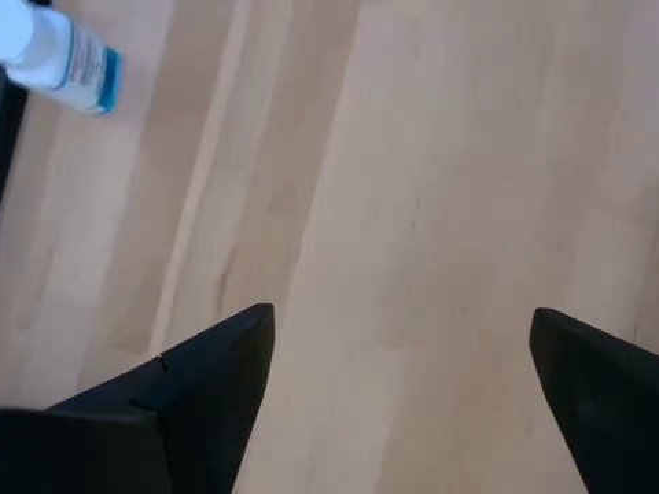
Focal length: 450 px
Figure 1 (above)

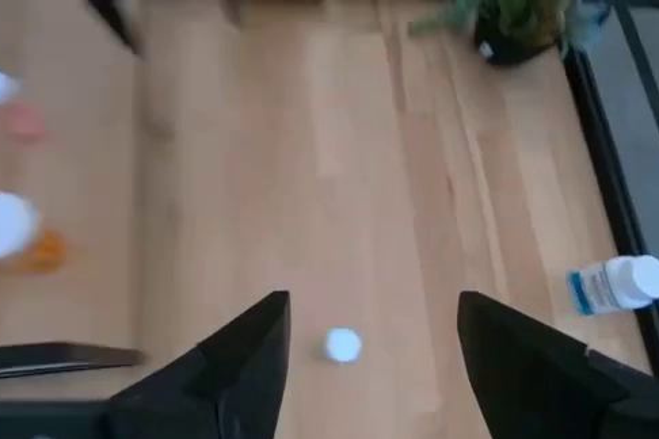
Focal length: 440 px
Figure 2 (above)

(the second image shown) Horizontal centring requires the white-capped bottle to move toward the left.
